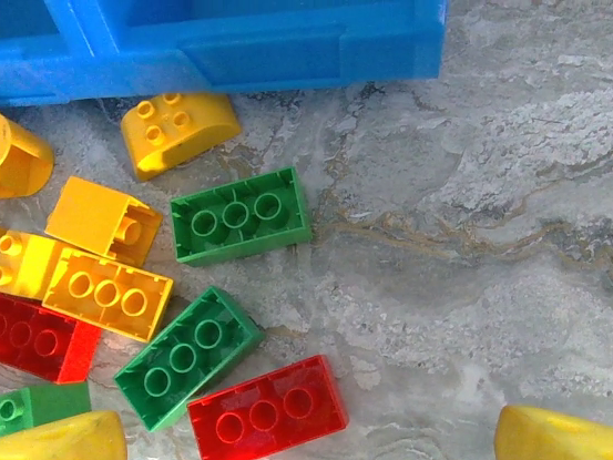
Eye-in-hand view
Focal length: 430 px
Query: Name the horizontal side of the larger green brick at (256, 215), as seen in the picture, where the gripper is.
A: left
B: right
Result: B: right
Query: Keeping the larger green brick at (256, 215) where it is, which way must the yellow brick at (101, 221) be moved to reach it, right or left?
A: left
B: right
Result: B: right
